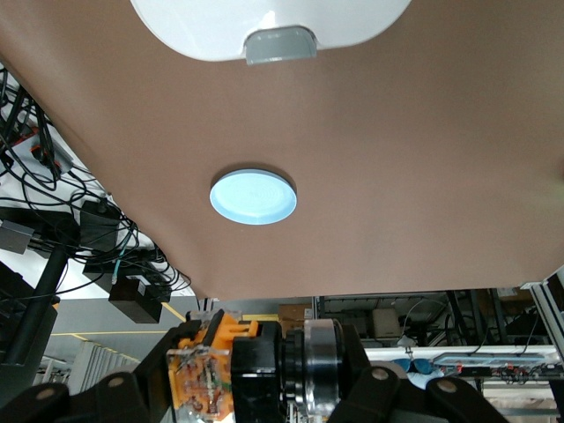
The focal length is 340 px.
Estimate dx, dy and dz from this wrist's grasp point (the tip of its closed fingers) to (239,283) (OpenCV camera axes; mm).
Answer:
(-138, 175, 974)

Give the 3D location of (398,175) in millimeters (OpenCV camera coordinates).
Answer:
(230, -74, 681)

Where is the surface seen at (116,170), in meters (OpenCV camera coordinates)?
(-0.336, -0.085, 0.683)

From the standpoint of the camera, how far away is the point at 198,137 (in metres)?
0.606

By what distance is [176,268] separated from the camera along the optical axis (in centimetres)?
105.7

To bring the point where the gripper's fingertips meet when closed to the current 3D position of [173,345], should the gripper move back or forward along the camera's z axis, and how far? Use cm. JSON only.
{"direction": "back", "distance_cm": 2.7}

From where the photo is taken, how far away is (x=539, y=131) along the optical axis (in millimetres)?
580

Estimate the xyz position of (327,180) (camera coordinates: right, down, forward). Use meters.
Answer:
(0.089, -0.067, 0.698)

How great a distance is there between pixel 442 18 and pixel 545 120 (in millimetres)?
282

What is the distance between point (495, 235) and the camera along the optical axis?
2.838 ft

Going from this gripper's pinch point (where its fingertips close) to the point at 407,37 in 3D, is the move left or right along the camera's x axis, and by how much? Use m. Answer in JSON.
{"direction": "right", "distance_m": 0.176}

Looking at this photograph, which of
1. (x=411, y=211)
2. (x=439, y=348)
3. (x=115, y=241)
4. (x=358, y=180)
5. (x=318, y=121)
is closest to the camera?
(x=318, y=121)

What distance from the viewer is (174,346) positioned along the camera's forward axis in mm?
137

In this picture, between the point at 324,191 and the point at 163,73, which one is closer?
the point at 163,73

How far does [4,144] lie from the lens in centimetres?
58.2

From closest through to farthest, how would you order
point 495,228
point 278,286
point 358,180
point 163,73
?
point 163,73
point 358,180
point 495,228
point 278,286

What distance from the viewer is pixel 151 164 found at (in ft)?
2.185

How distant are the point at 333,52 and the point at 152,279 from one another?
2.905ft

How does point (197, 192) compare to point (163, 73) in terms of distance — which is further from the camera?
point (197, 192)

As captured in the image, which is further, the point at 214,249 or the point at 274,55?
the point at 214,249

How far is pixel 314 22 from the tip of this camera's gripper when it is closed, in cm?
25.6

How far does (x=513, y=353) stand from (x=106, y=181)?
2251mm

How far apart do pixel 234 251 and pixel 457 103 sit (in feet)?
2.140

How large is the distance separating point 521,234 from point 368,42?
0.694 metres

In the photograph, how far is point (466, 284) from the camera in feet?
3.681

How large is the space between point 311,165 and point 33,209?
679mm

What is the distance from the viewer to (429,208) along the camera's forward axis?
2.530 feet
